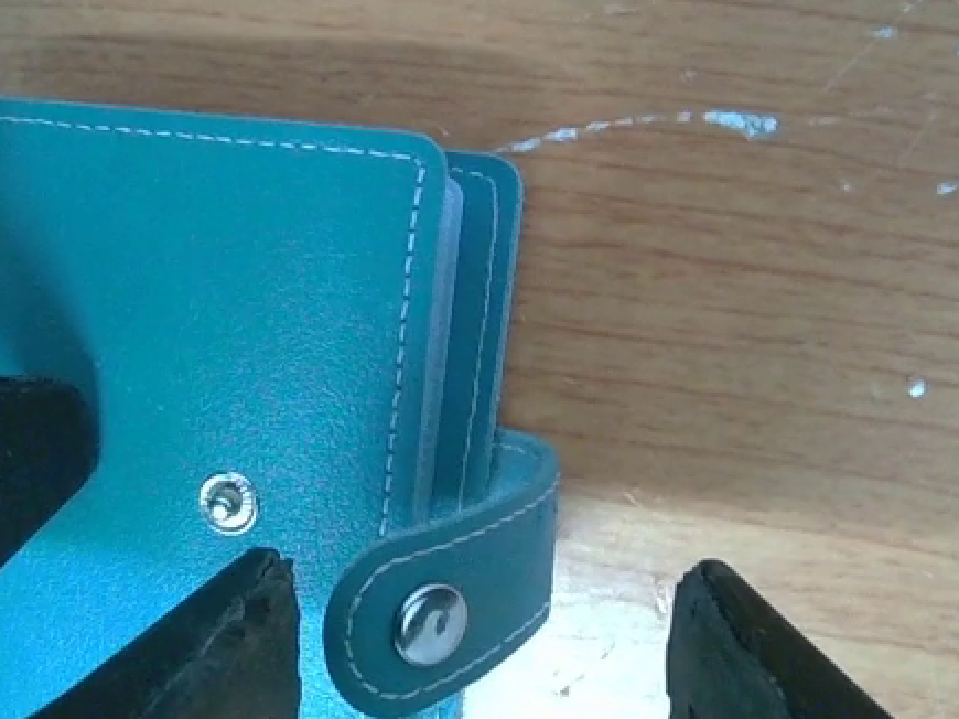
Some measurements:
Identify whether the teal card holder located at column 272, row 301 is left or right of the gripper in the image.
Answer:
Left.
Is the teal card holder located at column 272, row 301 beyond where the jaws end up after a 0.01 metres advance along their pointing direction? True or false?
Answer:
True.
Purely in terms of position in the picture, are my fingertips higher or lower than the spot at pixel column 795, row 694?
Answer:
Higher.
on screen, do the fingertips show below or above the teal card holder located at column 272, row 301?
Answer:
Below.
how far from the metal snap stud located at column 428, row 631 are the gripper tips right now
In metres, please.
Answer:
0.011 metres.
